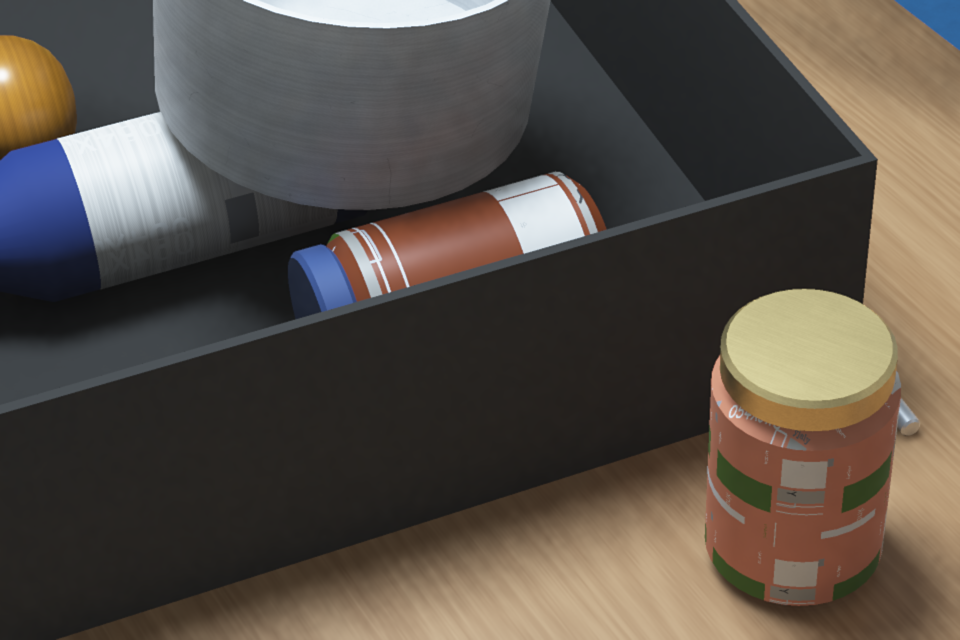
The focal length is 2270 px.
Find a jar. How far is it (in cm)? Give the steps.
Pixel: (801, 446)
Opposite edges: (795, 605), (810, 289)
Span in the image = sqrt((810 - 795)**2 + (605 - 289)**2) = 316 px
Real span ~ 12.0 cm
Distance from the camera = focal length * real span / span in the image = 2270 * 12.0 / 316 = 86.2 cm
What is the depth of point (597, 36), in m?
1.118
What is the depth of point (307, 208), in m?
0.996
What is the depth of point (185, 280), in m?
1.015
